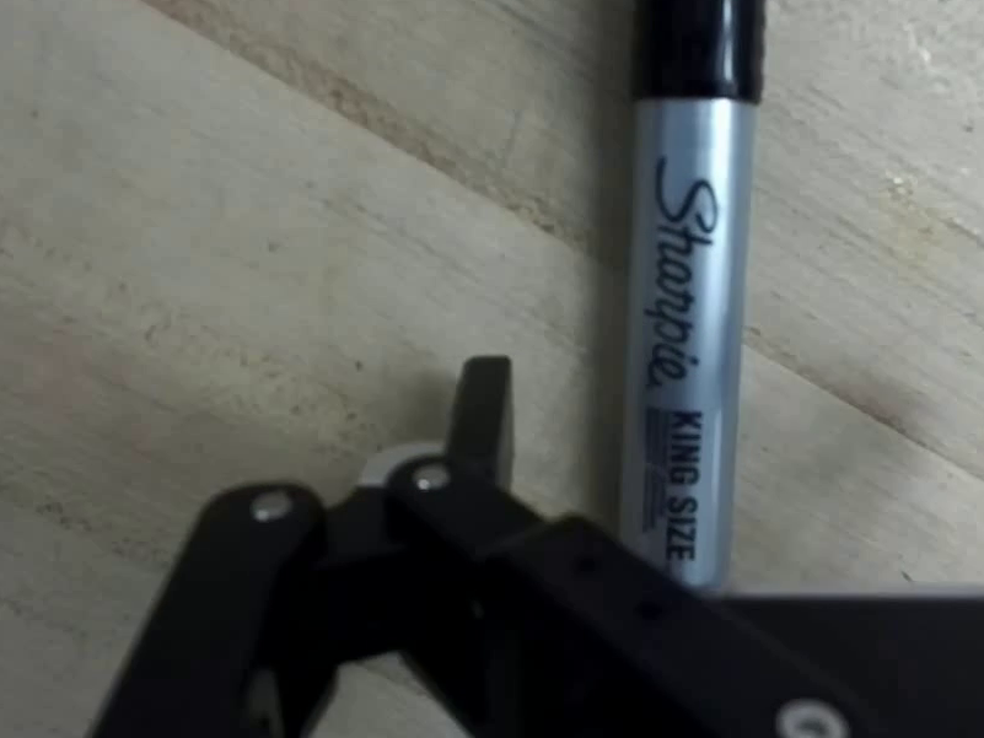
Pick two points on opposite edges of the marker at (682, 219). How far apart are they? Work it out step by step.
Real span ≈ 1.9 cm
Opposite edges: (633, 217), (747, 222)
Span in pixels = √((747 − 633)² + (222 − 217)²) = 114 px
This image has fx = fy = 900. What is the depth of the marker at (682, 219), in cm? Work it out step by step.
Distance from the camera = focal length × real span ÷ span in pixels = 900 × 1.9 ÷ 114 = 15.0 cm
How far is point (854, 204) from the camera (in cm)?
17.3
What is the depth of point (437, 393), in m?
0.169
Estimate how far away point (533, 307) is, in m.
0.169
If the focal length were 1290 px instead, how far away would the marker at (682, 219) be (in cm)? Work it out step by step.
Distance from the camera = focal length × real span ÷ span in pixels = 1290 × 1.9 ÷ 114 = 21.5 cm
